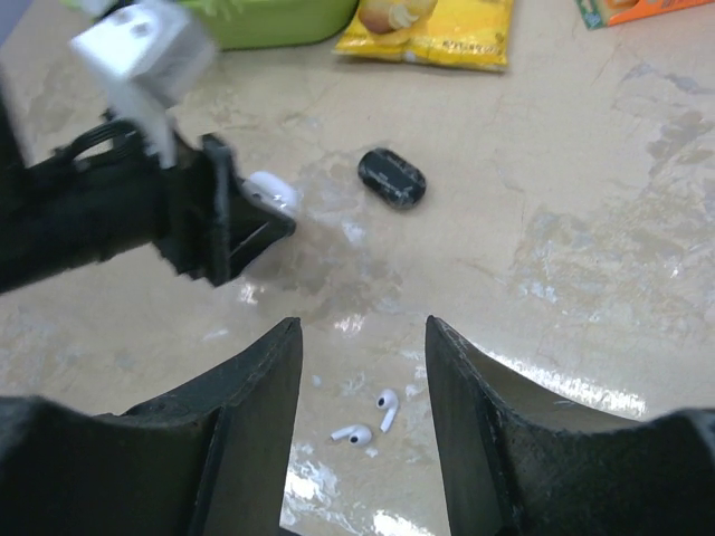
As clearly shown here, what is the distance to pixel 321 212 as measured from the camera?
40.5 centimetres

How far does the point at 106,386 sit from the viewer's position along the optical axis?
0.389 m

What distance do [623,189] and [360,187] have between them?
0.223 meters

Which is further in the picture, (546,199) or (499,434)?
(546,199)

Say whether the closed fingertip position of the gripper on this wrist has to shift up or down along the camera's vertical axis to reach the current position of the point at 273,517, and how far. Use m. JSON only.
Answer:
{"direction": "down", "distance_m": 0.041}

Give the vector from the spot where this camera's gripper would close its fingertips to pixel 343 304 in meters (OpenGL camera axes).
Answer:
(-0.018, -0.007, -0.222)

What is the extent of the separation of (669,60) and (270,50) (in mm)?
395

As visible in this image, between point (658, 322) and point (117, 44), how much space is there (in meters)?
0.374

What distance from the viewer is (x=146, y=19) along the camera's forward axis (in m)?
0.197

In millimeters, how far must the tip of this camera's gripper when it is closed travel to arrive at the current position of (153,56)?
163

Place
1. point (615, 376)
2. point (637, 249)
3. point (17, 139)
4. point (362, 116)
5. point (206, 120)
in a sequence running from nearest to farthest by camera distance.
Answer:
1. point (17, 139)
2. point (615, 376)
3. point (637, 249)
4. point (362, 116)
5. point (206, 120)

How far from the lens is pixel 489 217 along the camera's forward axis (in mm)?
372

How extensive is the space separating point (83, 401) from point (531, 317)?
15.42 inches

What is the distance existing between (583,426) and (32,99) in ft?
2.297

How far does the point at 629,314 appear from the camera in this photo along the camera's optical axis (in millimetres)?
325

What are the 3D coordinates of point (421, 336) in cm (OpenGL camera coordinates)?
(4.4, -4.9, -35.0)

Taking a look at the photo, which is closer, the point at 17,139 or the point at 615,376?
the point at 17,139

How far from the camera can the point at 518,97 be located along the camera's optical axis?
0.405 m

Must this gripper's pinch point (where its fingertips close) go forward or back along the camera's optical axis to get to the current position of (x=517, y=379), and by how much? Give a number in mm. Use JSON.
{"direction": "back", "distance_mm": 58}

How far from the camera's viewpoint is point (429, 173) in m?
0.397

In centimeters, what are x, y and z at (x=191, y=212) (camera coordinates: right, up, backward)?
(-10.1, 3.6, -25.3)

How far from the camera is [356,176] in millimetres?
410

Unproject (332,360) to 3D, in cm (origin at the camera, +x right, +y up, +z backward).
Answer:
(-2.8, -6.9, -35.7)

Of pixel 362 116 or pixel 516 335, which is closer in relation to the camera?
pixel 516 335

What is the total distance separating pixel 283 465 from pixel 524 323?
26.5 centimetres

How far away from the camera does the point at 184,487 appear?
0.058 meters

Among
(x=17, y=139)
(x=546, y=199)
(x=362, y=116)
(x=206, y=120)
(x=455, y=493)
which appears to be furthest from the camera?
(x=206, y=120)
